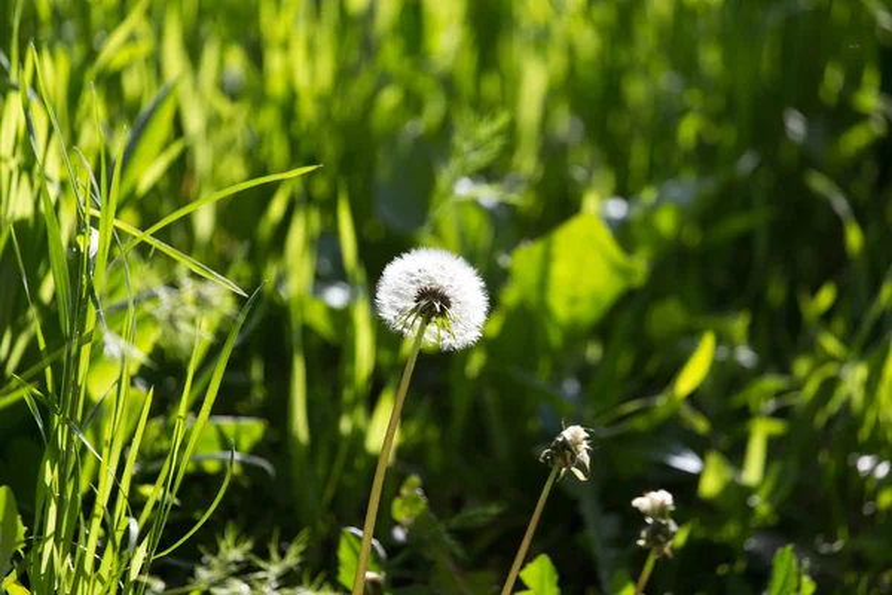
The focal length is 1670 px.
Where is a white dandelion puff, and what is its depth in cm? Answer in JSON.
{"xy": [433, 298], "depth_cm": 58.5}
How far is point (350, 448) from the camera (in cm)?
81.3
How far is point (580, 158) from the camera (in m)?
1.13
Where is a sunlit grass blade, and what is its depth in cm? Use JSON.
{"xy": [51, 234], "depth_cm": 58.5}
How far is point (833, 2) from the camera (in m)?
1.23
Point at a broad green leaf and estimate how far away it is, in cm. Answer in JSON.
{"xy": [573, 272], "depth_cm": 89.1}
